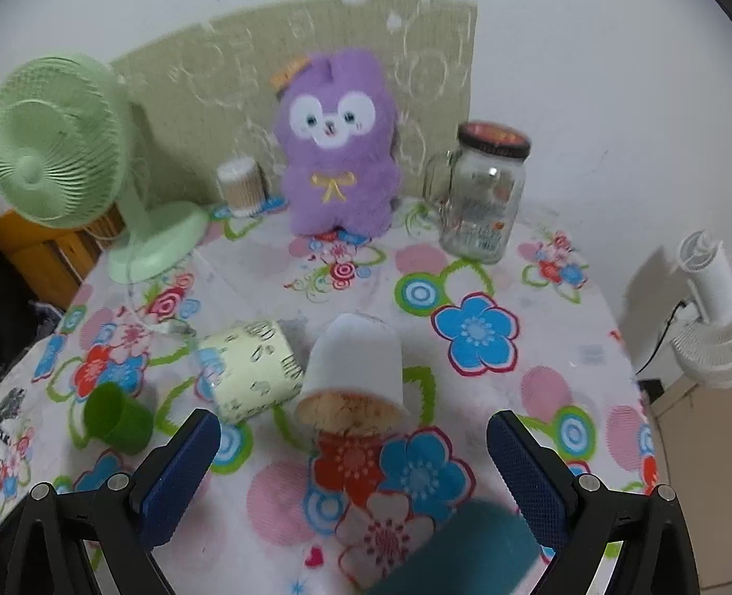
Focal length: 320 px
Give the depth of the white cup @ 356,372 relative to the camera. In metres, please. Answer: 0.181 m
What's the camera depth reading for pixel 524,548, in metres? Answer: 0.119 m
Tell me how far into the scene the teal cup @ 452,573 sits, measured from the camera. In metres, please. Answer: 0.113 m
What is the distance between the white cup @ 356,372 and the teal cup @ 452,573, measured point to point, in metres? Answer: 0.127 m
